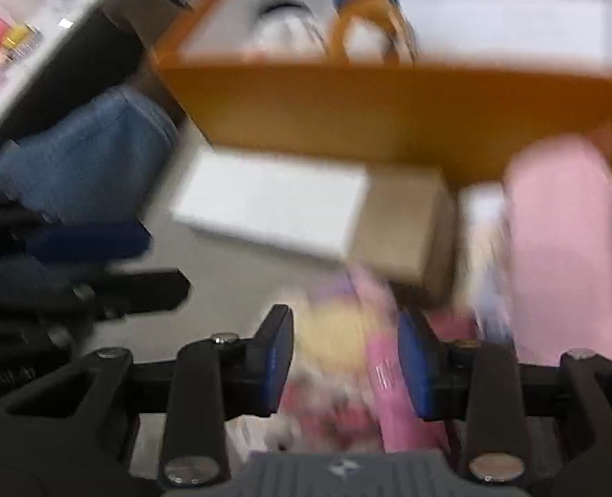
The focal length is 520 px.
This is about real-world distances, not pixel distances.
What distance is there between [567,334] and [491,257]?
10.8 centimetres

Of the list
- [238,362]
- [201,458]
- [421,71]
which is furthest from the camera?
[421,71]

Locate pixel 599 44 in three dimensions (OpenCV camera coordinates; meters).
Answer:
(0.222, -0.154, 0.319)

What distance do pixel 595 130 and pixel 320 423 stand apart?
182 mm

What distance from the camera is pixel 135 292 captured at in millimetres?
230

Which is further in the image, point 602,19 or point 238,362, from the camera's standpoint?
point 602,19

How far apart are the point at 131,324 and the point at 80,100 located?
1.987ft

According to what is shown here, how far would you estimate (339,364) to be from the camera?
22.6 cm

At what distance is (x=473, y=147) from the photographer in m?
0.246

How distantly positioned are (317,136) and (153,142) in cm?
16.9

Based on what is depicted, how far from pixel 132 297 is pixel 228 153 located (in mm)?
159

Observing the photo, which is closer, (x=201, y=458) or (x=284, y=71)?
(x=201, y=458)

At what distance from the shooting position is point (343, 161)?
30.8 centimetres

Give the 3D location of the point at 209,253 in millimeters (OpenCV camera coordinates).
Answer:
(-69, 4, 361)

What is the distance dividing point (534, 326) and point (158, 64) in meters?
0.259

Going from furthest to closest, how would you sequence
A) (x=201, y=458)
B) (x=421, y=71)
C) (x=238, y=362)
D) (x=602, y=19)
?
(x=602, y=19)
(x=421, y=71)
(x=238, y=362)
(x=201, y=458)

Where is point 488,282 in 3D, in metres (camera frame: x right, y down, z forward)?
(0.093, 0.019, 0.251)

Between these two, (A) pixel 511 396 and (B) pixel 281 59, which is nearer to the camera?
(A) pixel 511 396

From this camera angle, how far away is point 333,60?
0.762ft

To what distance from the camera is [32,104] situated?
729 mm

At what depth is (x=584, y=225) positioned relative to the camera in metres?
0.150

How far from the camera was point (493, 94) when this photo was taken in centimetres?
20.8

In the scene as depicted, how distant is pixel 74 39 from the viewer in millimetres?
753
